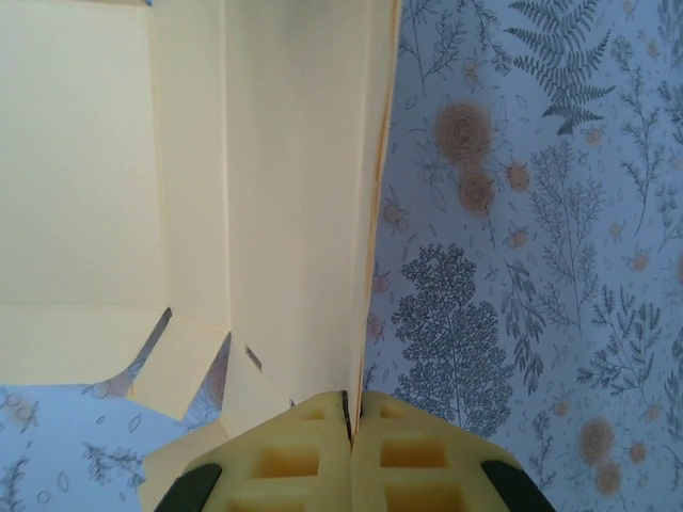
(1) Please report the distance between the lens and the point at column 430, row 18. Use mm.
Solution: 277 mm
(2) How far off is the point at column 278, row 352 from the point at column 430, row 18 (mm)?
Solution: 246 mm
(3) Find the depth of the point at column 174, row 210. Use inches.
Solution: 7.8 in
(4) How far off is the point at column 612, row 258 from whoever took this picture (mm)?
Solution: 344 mm
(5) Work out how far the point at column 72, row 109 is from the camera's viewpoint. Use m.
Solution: 0.189 m
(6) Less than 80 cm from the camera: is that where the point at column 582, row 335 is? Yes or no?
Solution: yes
